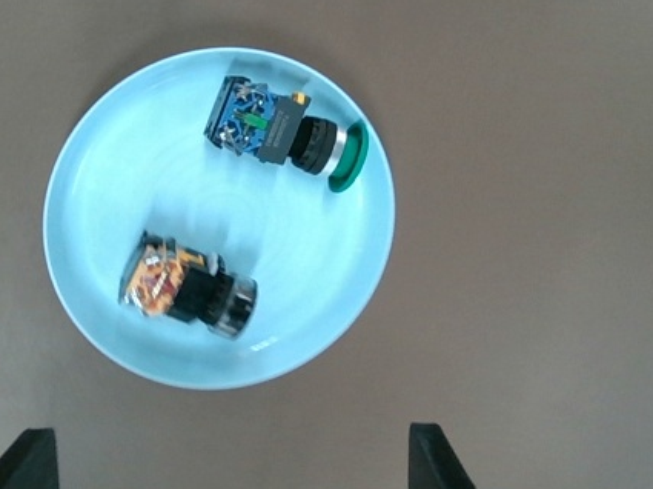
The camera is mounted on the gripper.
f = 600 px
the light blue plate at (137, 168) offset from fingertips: Left 6.0 centimetres, up 7.2 centimetres, forward 14.9 centimetres
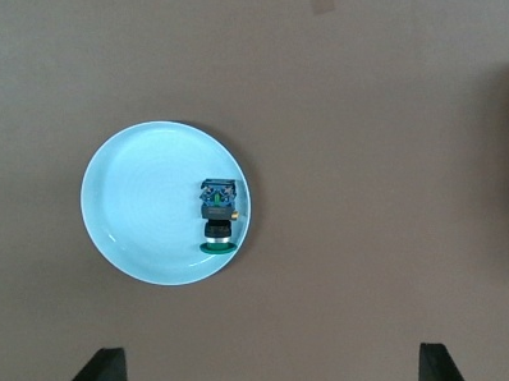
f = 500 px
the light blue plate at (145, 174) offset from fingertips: Left 16.9 centimetres, up 2.0 centimetres, forward 38.5 centimetres
